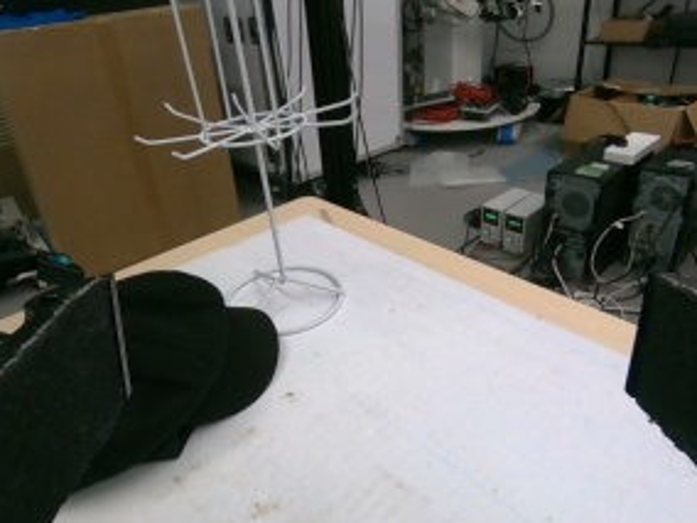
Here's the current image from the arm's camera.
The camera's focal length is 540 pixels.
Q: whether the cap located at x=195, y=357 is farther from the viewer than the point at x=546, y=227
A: No.
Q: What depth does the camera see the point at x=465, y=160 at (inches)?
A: 115.4 in.
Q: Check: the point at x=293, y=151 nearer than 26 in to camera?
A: No.
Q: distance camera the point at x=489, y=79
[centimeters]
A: 355.7 cm.
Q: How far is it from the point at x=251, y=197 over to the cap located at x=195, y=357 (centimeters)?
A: 231.4 cm.
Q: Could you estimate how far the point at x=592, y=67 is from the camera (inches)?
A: 131.7 in.
